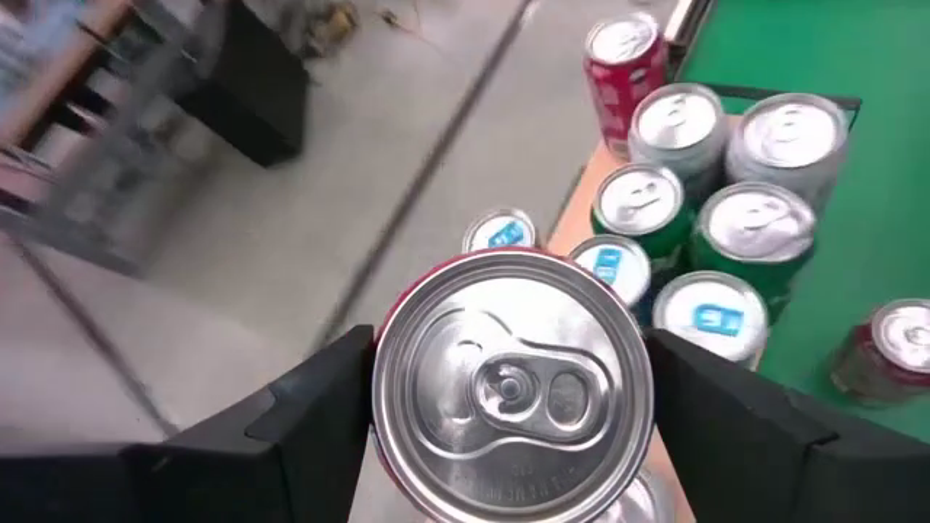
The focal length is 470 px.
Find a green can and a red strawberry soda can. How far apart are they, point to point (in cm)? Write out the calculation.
Green can: at (757, 223), depth: about 26.4 cm
Red strawberry soda can: at (625, 45), depth: about 35.7 cm
Offset across the image: about 15.0 cm
Depth offset = 35.7 - 26.4 = 9.3 cm
Distance = sqrt(offset across the image^2 + depth offset^2) = sqrt(15.0^2 + 9.3^2) = 17.6 cm
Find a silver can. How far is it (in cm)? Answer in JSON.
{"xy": [708, 310], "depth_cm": 24.9}
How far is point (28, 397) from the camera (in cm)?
247.0
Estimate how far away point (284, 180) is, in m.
2.316
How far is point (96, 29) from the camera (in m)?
1.975
